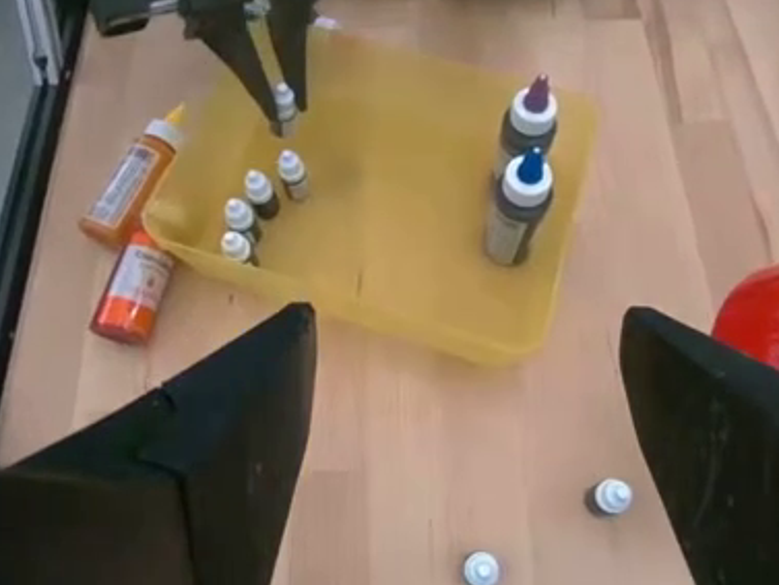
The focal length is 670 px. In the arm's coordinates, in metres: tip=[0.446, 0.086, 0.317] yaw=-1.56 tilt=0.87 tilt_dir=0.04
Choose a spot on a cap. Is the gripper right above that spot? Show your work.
Cap: at (482, 565)
Where the gripper would land: (445, 538)
Error right in the picture ≈ 0.019 m
Error up in the picture ≈ -0.015 m
Picture right, in the arm's axes = (cos(yaw), sin(yaw)) = (cos(-1.56), sin(-1.56)) = (0.011, -1.000)
Picture up, in the arm's axes = (-sin(yaw), cos(yaw)) = (1.000, 0.011)
Move = error right × picture right + error up × picture up = 0.019 × (0.011, -1.000) + (-0.015) × (1.000, 0.011) = (-0.015, -0.019) m
Target = tip + move = (0.446, 0.086) + (-0.015, -0.019) = (0.431, 0.067) m
Distance to move = √((-0.015)² + (-0.019)²) = 0.024 m
Lined up (within 0.02 m)? 0.024 ≥ 0.02, so no
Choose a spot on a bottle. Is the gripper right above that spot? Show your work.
Bottle: at (110, 224)
Where the gripper would land: (445, 538)
Error right in the picture ≈ -0.221 m
Error up in the picture ≈ 0.187 m
Picture right, in the arm's axes = (cos(yaw), sin(yaw)) = (cos(-1.56), sin(-1.56)) = (0.011, -1.000)
Picture up, in the arm's axes = (-sin(yaw), cos(yaw)) = (1.000, 0.011)
Move = error right × picture right + error up × picture up = -0.221 × (0.011, -1.000) + 0.187 × (1.000, 0.011) = (0.185, 0.223) m
Target = tip + move = (0.446, 0.086) + (0.185, 0.223) = (0.631, 0.309) m
Distance to move = √(0.185² + 0.223²) = 0.290 m
Lined up (within 0.02 m)? 0.290 ≥ 0.02, so no
